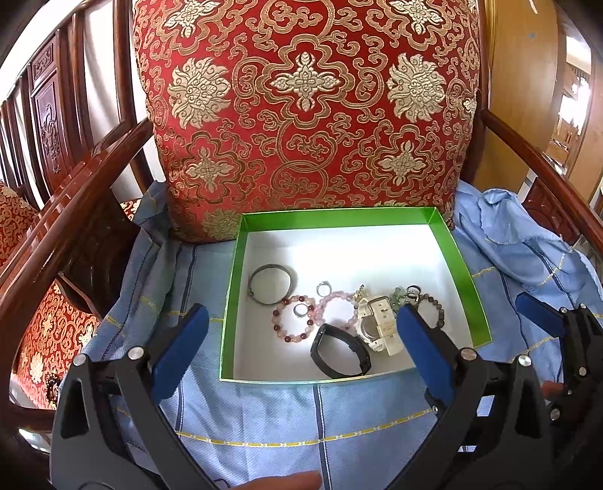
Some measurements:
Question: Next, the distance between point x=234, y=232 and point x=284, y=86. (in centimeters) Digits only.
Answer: 21.2

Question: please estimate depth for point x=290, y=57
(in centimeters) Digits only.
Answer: 16.4

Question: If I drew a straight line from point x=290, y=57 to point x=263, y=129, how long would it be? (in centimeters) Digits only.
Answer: 8.0

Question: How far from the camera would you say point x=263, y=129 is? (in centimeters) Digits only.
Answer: 21.5

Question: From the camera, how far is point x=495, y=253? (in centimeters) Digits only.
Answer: 27.9

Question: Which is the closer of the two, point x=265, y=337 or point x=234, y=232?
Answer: point x=265, y=337

